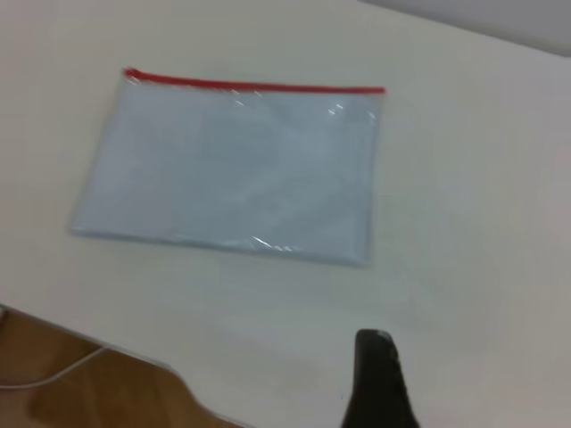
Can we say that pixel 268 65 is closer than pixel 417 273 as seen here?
No

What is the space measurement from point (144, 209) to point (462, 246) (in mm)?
341

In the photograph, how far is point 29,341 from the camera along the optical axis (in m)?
1.350

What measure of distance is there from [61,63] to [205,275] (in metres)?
0.353

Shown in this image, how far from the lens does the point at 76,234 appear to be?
57.2 cm

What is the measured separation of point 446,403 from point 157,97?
1.537ft

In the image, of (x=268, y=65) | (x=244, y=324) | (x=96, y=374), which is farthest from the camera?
(x=96, y=374)

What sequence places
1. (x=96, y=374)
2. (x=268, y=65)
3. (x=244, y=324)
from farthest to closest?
(x=96, y=374) > (x=268, y=65) > (x=244, y=324)

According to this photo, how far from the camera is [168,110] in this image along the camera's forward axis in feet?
2.156

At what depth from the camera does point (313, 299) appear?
54.1 centimetres

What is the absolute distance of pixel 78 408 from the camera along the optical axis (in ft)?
4.174

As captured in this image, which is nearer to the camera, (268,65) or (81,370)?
(268,65)

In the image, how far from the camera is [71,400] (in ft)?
4.205

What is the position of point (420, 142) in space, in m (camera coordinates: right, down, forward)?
(0.165, -0.090, 0.641)

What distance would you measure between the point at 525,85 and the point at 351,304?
379 mm

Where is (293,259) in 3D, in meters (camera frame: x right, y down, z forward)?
(0.013, 0.043, 0.562)

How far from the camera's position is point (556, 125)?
0.659m

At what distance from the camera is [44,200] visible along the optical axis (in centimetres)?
59.2

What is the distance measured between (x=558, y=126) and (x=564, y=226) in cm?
14.0

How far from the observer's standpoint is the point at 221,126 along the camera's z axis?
64.7 cm

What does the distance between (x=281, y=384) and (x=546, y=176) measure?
15.04 inches

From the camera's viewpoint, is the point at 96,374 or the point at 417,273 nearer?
the point at 417,273

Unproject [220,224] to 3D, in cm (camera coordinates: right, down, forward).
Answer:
(-6.4, 0.6, 58.1)
